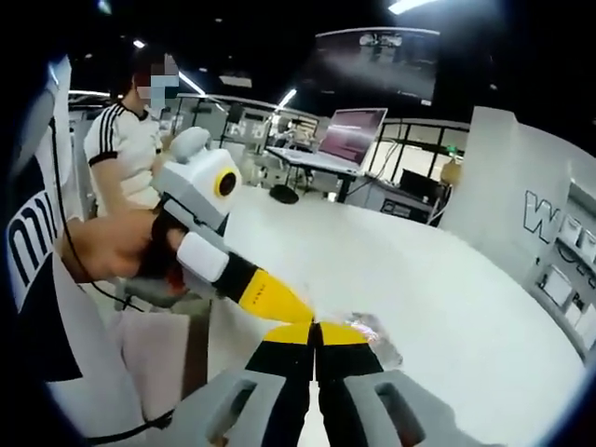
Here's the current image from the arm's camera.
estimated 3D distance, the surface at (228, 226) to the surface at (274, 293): 24.2 cm
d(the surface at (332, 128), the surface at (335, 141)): 10.3 cm
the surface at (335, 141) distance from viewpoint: 75.5 cm
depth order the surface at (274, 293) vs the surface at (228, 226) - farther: the surface at (228, 226)
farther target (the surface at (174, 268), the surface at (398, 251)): the surface at (398, 251)
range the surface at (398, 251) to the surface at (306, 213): 25.3 cm
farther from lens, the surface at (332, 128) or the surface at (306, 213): the surface at (332, 128)
